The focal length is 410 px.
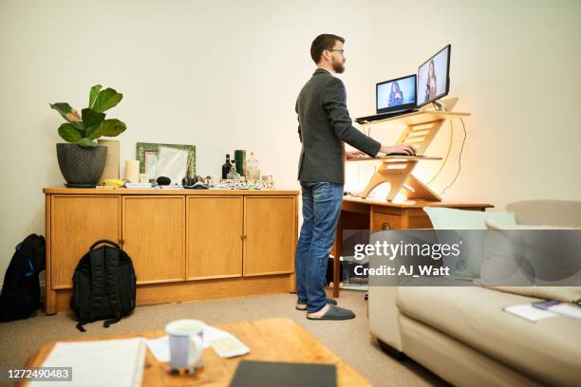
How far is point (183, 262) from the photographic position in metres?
2.76

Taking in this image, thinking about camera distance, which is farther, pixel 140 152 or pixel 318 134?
pixel 140 152

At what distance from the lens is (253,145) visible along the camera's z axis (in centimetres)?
346

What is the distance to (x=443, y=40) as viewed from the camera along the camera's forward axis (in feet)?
10.0

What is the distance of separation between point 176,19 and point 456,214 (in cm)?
255

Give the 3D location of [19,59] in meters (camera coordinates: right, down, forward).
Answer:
(-1.87, -0.93, 2.81)

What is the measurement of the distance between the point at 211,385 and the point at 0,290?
104 inches

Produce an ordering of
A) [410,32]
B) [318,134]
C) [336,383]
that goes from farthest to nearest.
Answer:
[410,32] > [318,134] > [336,383]

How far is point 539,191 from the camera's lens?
234 cm

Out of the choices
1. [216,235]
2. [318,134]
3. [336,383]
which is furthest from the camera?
[216,235]

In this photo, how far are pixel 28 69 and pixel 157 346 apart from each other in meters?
2.61

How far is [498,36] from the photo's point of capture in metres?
2.61

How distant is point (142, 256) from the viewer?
2.66 metres

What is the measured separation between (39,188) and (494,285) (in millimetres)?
2902

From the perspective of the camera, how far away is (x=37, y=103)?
9.36 feet

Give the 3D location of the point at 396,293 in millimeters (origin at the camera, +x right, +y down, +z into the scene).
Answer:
(486, 460, 1870)

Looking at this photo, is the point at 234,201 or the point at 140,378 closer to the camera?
the point at 140,378

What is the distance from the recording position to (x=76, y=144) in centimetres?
257

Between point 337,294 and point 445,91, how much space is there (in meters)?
1.58

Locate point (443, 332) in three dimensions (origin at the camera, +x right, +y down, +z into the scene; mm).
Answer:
(610, 553, 1619)

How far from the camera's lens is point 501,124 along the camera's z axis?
2.58m

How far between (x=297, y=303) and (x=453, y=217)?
119 centimetres

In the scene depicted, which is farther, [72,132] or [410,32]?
[410,32]
